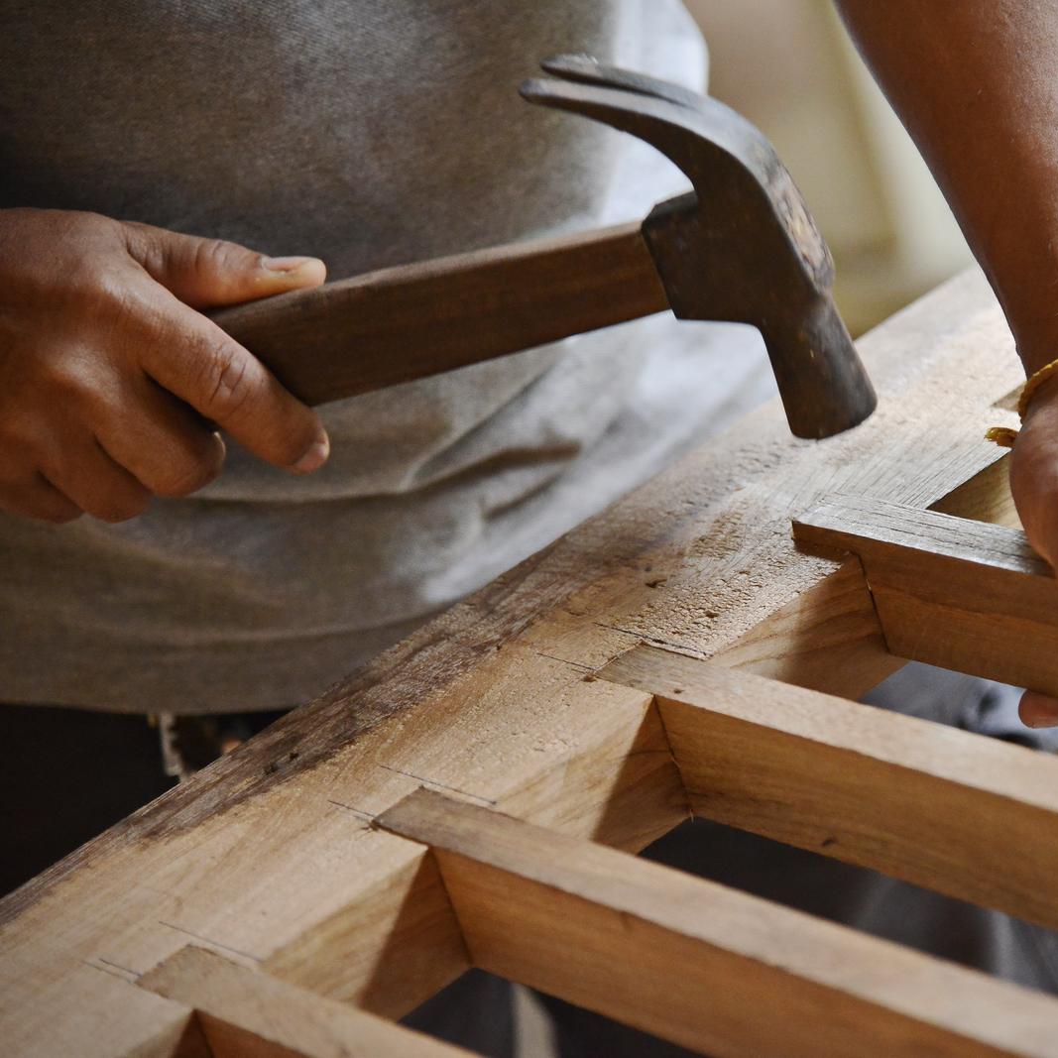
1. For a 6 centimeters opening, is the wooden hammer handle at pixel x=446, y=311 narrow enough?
yes
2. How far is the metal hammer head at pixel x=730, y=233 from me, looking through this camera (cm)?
Close to 66.3 centimeters.
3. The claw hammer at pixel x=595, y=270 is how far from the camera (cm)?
Looks like 68.2 centimeters.
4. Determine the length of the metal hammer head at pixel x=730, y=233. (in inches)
I'd guess 5.4 inches.
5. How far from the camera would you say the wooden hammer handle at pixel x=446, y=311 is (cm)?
About 70.2 centimeters from the camera.
